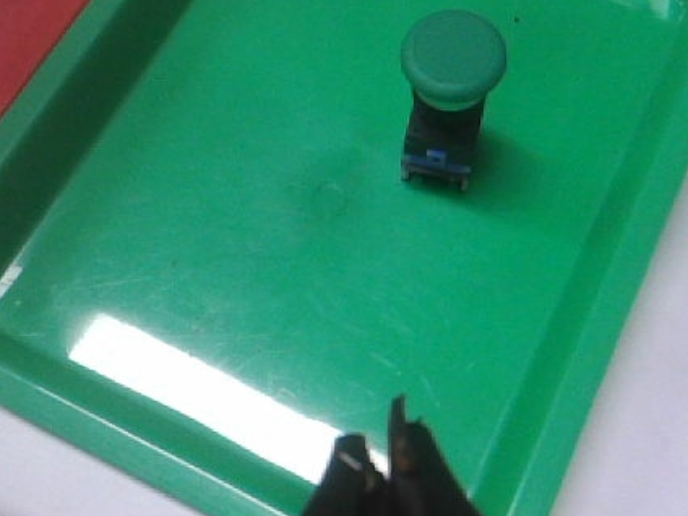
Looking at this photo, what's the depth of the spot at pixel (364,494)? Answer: 9.2 cm
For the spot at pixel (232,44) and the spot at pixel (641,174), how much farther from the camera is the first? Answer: 5.9 cm
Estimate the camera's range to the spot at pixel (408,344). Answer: 32.4 cm
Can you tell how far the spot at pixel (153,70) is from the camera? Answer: 37.6 cm
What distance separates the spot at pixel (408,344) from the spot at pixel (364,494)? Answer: 23.3 cm
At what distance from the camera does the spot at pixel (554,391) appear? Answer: 28.6 cm
